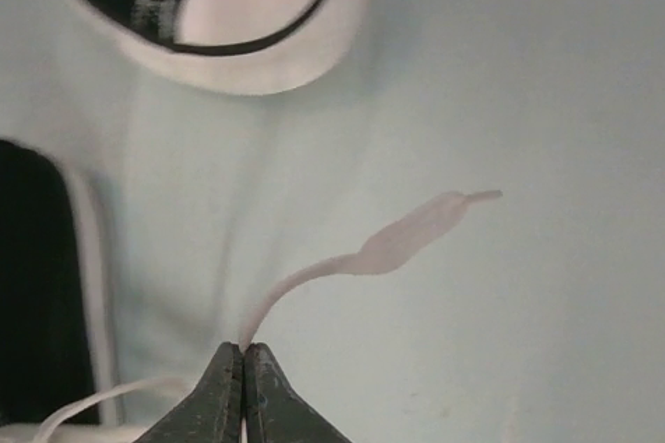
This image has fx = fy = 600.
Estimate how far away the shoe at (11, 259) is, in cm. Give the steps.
Physical size ~ 10.9 cm
Edge pixels: (11, 143), (11, 422)
Size in pixels = 422 - 143 = 279 px
Distance from the camera = focal length * physical size / size in pixels = 600 * 10.9 / 279 = 23.4 cm
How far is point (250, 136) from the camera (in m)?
0.254
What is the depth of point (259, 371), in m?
0.120
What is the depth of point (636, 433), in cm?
20.9
